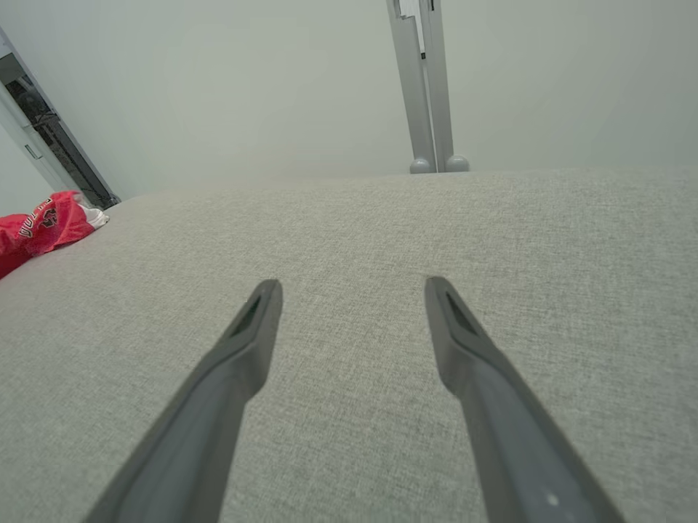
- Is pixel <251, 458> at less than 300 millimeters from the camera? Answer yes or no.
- yes
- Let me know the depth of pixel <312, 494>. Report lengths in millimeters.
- 140 millimeters
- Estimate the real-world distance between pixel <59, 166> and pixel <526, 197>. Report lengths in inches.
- 47.0 inches
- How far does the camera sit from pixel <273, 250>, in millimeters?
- 289 millimeters
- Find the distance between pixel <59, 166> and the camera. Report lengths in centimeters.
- 97.3 centimeters
